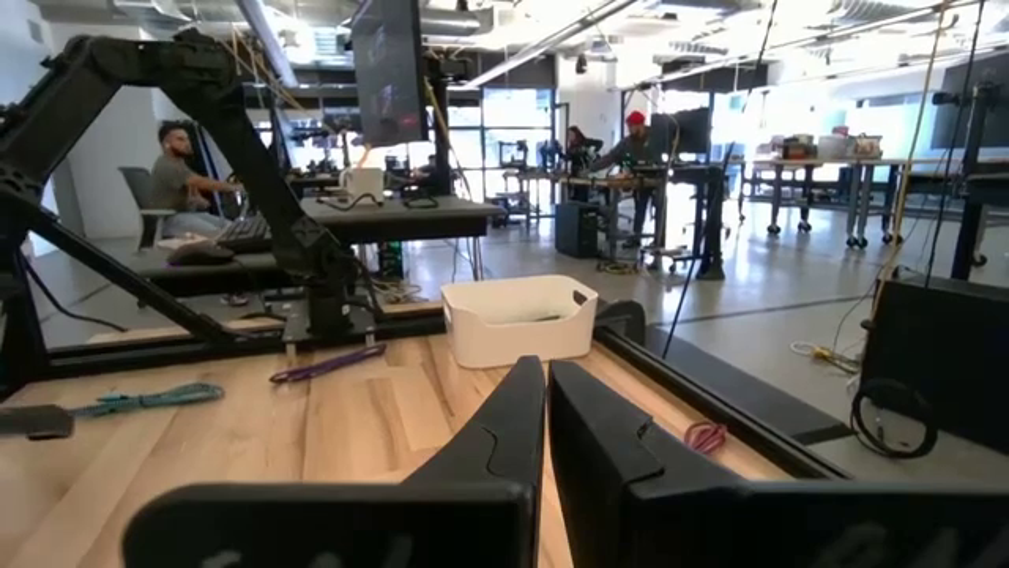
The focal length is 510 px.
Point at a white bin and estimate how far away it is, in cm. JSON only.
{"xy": [513, 333], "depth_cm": 64.0}
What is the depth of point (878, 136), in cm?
458.2
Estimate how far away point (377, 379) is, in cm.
62.0
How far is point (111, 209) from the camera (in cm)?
502.1
